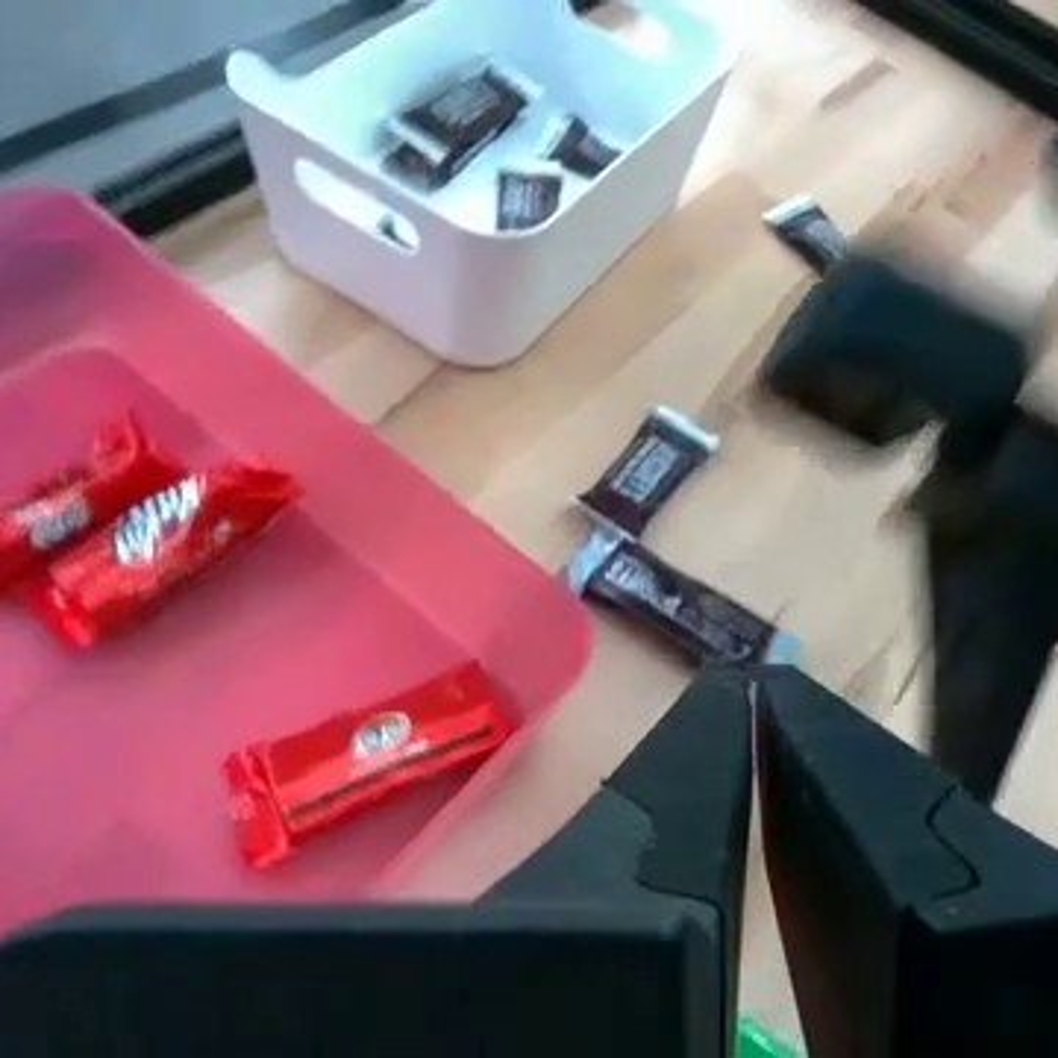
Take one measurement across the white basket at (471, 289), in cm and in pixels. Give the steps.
Actual span ≈ 19.6 cm
Edge pixels: (275, 233), (709, 118)
Apparent span = √((709 - 275)² + (233 - 118)²) = 449 px
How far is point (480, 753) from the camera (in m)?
0.301
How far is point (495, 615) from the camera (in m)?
0.313
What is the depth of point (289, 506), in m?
0.344
